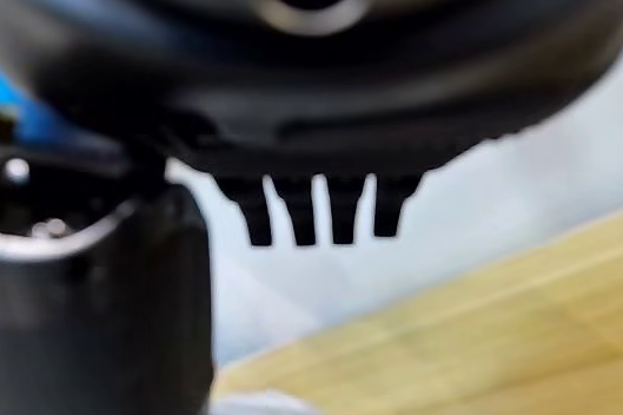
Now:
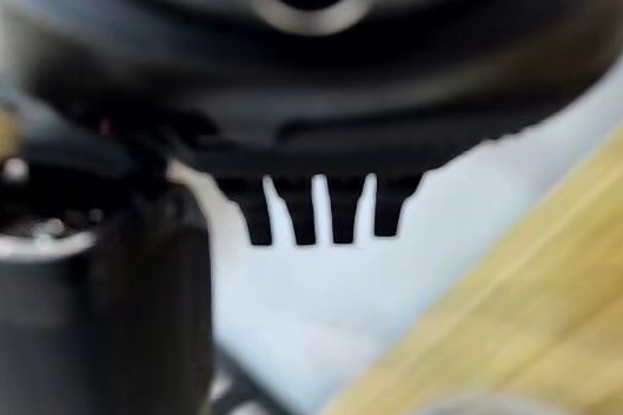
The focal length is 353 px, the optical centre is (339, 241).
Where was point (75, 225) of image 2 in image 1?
on the gripper
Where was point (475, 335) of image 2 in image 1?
[417, 344]
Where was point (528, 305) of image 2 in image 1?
[483, 336]
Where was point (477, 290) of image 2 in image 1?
[438, 301]
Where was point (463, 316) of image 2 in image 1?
[413, 321]
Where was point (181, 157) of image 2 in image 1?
on the gripper
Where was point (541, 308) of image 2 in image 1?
[495, 344]
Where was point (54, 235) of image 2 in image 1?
on the gripper
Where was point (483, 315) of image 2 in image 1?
[434, 328]
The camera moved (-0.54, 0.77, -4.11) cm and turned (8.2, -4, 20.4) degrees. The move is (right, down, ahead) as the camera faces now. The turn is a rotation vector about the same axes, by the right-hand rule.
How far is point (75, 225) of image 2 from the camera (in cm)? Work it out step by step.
In image 1: it moves with the camera, so can't triangulate
Estimated depth ≈ 6.0 cm
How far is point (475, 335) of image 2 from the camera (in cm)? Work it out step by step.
In image 1: (417, 344)
Lens distortion: small
Corrected for the turn = (417, 344) rotated by (-8.2, 4, -20.4) degrees = (490, 362)
Disparity in y = 362 - 335 = 27 px
Pixels from centre = 362 - 241 = 121 px
Depth = (focal length × move down - pixels from centre × move ahead) / disparity = (353 × 0.77 - 121 × (-4.11)) / 27 = (271.81 - (-497.31)) / 27 = 769.12 / 27 = 28.5 cm
